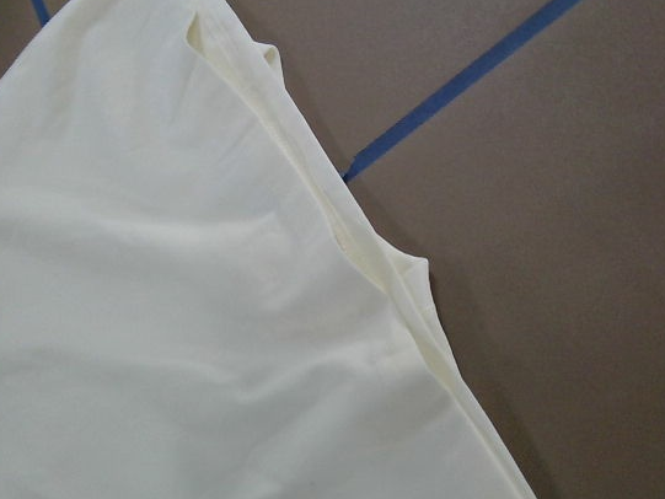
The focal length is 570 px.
The real-world distance between the surface at x=438, y=191 and the surface at x=130, y=316 is approximately 19.0 centimetres.
The estimated depth of the surface at x=515, y=428 from the camera is 24.2 centimetres.
Comparing the surface at x=79, y=491 and the surface at x=438, y=191, the more distant object is the surface at x=79, y=491.
Measured point to point, the surface at x=515, y=428 and the surface at x=116, y=323 are 22.8 centimetres apart.
The distance of the surface at x=416, y=361 from the surface at x=79, y=491 is about 21.6 centimetres.
